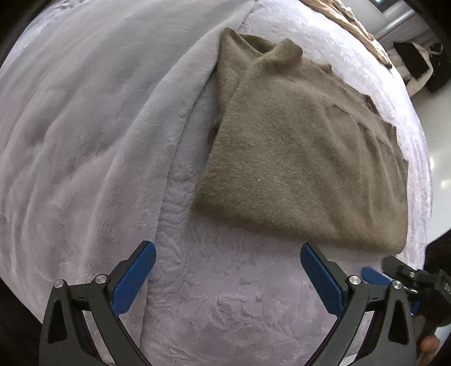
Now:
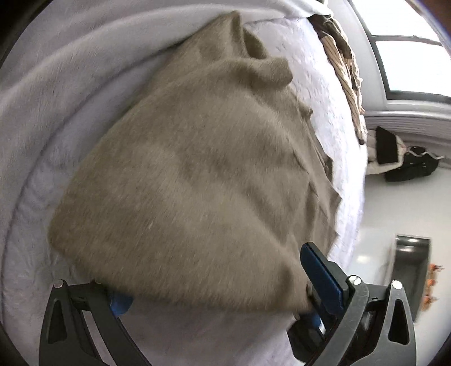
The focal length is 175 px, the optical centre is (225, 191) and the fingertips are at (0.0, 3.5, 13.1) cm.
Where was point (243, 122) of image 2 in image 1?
[287, 100]
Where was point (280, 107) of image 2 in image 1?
[307, 75]
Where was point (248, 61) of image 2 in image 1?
[265, 57]
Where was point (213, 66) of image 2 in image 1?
[248, 73]
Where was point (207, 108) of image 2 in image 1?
[262, 100]
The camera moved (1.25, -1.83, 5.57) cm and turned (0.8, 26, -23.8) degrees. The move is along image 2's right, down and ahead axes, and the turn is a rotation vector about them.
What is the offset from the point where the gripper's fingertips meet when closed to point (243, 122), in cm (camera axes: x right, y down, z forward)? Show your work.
In image 1: (287, 100)
Lens distortion: too large to triangulate
Depth ≈ 15.9 cm
Right of the camera ≈ 1.8 cm
Down from the camera ≈ -6.7 cm
From the fingertips = (right, down, depth) - fingertips = (1.8, -6.7, 15.9) - (0.0, 3.5, 13.1) = (1.8, -10.2, 2.8) cm
Would closing now pinch that exact spot? no
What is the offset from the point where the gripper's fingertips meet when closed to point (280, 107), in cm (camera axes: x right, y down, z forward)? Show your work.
In image 1: (307, 75)
Lens distortion: too large to triangulate
Depth ≈ 21.0 cm
Right of the camera ≈ 7.6 cm
Down from the camera ≈ -11.6 cm
From the fingertips = (right, down, depth) - fingertips = (7.6, -11.6, 21.0) - (0.0, 3.5, 13.1) = (7.6, -15.1, 7.9) cm
Would closing now pinch that exact spot? no
